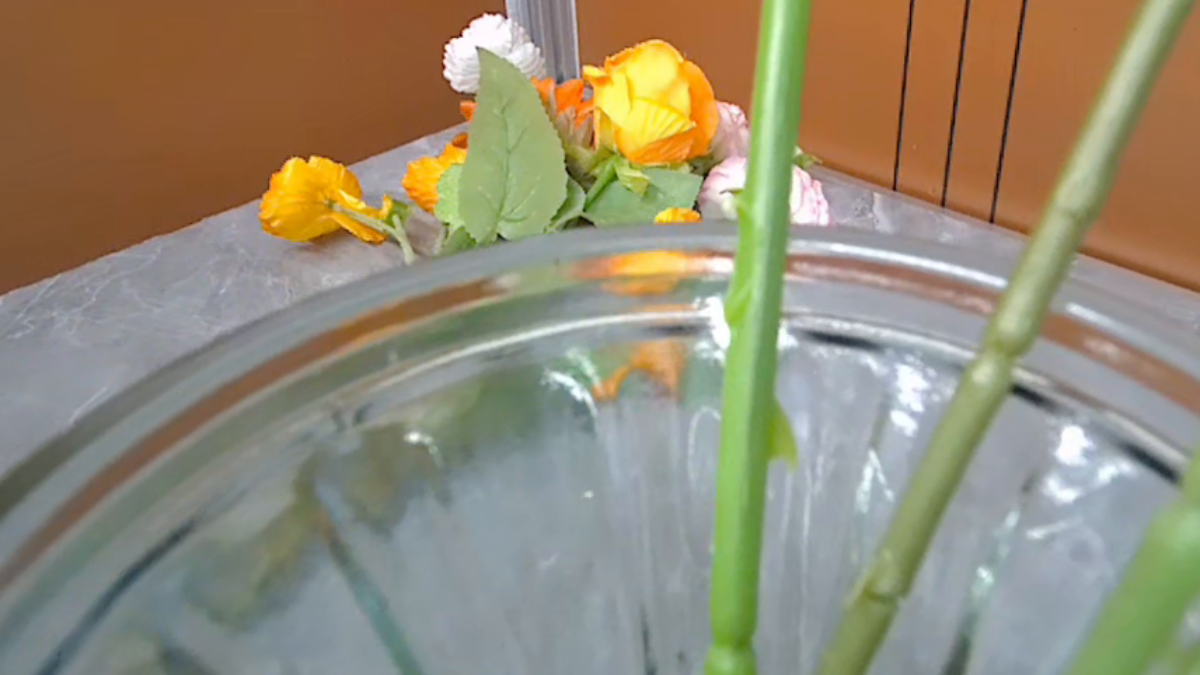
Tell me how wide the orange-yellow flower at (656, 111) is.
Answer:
5.9 cm
